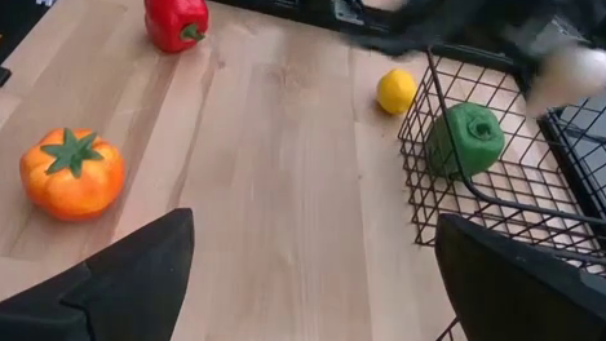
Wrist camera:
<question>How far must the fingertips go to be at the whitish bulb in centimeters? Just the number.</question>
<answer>25.4</answer>
